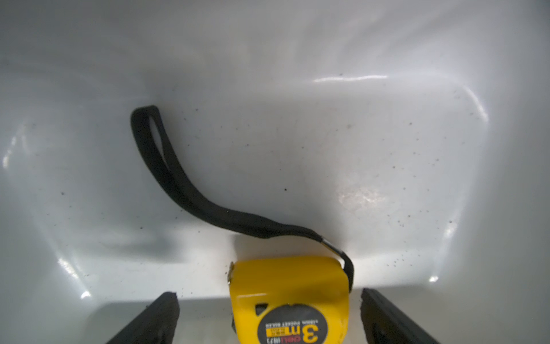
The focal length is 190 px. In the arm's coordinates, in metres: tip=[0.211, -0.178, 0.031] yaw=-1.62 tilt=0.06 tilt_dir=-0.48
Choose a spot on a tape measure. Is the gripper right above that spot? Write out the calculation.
Tape measure: pixel (289, 294)
Going straight down, the gripper lands at: (268, 293)
Error right in the picture ~ 0.009 m
Error up in the picture ~ 0.003 m
Picture right, in the arm's axes = (cos(yaw), sin(yaw)) = (cos(-1.62), sin(-1.62)) = (-0.049, -0.999)
Picture up, in the arm's axes = (-sin(yaw), cos(yaw)) = (0.999, -0.049)
Move = error right * picture right + error up * picture up = 0.009 * (-0.049, -0.999) + 0.003 * (0.999, -0.049) = (0.003, -0.009) m
New position = tip + move = (0.211, -0.178) + (0.003, -0.009) = (0.214, -0.187) m
Distance to move = sqrt(0.003**2 + (-0.009)**2) = 0.009 m
Lined up (within 0.02 m)? 0.009 < 0.02, so yes
